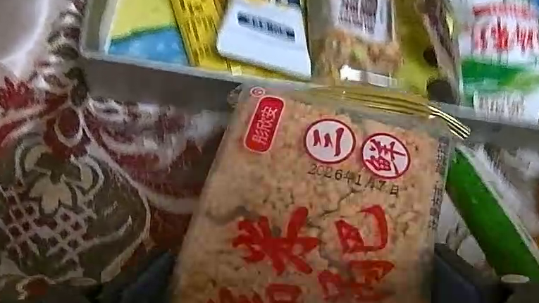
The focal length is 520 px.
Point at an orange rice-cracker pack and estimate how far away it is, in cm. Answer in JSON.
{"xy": [304, 264], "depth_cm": 14.0}
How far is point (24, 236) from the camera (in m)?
0.172
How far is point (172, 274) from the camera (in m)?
0.137
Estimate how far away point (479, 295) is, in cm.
11.1
